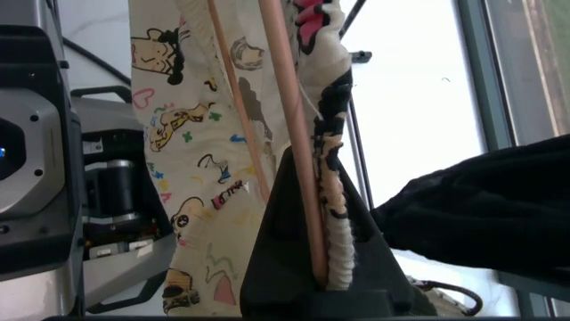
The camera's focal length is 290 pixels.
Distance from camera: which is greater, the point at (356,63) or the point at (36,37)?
the point at (356,63)
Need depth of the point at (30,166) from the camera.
~301 millimeters
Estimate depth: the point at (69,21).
~969 millimeters
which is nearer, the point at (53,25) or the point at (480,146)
the point at (53,25)
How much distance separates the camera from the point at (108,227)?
~777 millimeters
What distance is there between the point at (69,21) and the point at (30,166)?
~949 millimeters
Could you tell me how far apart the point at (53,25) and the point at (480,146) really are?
~1640 millimeters
